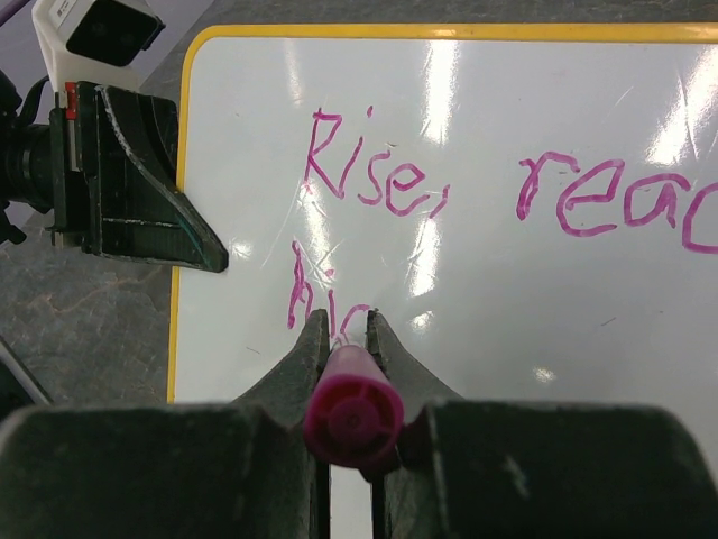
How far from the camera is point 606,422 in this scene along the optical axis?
0.122 feet

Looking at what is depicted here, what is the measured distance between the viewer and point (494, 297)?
18.0 cm

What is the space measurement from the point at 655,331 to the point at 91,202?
29.6 centimetres

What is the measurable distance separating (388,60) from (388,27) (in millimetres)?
13

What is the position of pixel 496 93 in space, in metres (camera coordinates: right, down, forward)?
(0.054, -0.069, 0.170)

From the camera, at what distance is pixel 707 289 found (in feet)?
0.47

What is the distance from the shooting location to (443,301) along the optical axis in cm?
19.2

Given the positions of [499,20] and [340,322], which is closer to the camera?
[340,322]

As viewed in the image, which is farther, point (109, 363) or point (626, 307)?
point (109, 363)

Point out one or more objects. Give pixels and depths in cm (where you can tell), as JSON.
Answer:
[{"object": "whiteboard", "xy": [539, 337], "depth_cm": 17.2}, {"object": "pink marker", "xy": [355, 411]}]

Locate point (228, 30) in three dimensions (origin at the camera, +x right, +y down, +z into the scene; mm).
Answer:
(-68, -126, 230)

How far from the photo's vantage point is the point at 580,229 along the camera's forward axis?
0.16 metres

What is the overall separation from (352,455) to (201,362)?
0.25m

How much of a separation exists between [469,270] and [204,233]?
15.4cm

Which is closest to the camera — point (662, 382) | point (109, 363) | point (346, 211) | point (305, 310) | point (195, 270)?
point (662, 382)

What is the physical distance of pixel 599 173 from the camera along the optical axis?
156 mm

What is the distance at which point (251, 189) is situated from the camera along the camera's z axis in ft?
0.79

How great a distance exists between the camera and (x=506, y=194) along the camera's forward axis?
173mm
